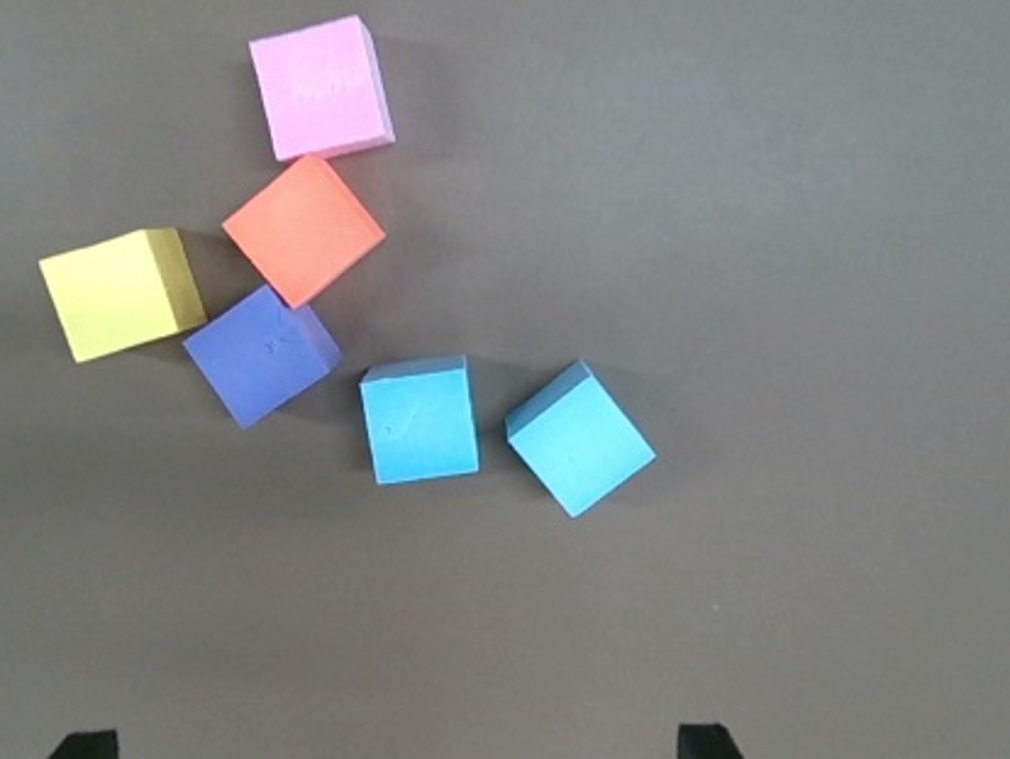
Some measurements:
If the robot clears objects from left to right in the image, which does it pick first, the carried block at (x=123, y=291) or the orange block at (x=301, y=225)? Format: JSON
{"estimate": "the carried block"}
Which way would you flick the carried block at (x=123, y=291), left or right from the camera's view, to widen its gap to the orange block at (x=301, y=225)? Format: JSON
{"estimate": "left"}
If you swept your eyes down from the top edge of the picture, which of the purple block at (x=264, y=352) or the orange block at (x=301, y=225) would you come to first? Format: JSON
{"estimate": "the orange block"}
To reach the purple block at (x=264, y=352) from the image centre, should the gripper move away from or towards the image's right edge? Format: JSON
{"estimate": "away from"}
